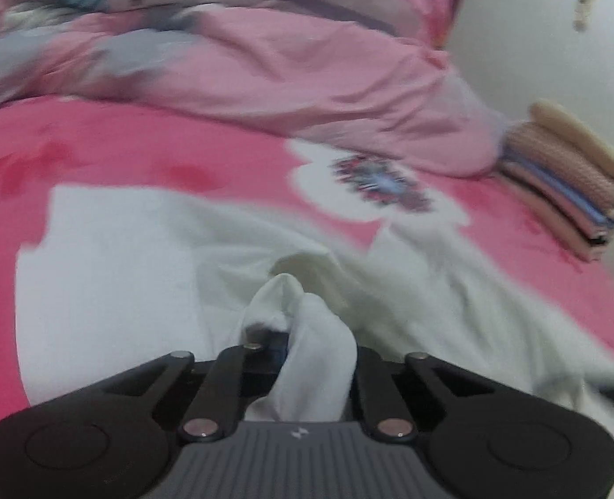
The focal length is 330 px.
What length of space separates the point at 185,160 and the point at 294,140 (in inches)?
6.28

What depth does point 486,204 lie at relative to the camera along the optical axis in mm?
477

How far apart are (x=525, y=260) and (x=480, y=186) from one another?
0.22 m

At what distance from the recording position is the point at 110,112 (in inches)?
13.28

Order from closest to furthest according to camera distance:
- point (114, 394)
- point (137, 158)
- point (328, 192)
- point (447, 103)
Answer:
point (114, 394) → point (137, 158) → point (328, 192) → point (447, 103)

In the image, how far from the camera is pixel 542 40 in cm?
107.7

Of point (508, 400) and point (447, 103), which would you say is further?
point (447, 103)

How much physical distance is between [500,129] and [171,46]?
63.8 centimetres

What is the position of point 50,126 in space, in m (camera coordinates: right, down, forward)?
(-0.301, -0.148, 0.281)

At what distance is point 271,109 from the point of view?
39.0 centimetres

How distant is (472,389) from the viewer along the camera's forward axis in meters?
0.07

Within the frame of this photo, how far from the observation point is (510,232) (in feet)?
1.39

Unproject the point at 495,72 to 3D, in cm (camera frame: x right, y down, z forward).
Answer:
(101.3, -94.4, 136.2)

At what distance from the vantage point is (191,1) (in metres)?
0.41

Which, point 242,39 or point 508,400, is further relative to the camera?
point 242,39

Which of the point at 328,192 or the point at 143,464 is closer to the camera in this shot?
the point at 143,464

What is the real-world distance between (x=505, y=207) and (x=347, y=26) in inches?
16.17

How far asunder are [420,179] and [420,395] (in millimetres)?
420

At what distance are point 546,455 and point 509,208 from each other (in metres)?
0.58

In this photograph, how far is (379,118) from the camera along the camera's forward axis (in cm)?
45.6

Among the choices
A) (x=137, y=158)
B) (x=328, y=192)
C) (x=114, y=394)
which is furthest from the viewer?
(x=328, y=192)

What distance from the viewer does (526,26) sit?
1131mm

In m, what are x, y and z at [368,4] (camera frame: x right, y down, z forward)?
(0.114, -0.440, 0.464)
